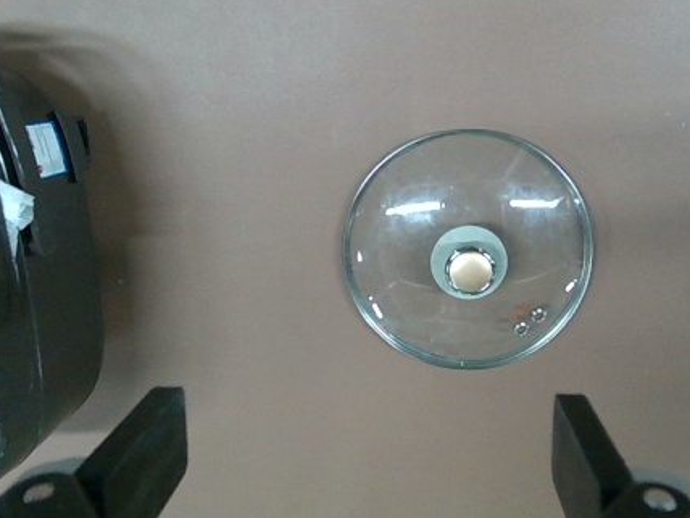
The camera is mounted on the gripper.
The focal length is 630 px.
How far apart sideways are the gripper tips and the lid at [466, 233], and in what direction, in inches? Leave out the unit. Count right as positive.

+2.4

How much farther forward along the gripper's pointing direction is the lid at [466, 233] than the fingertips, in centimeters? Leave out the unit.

40.8

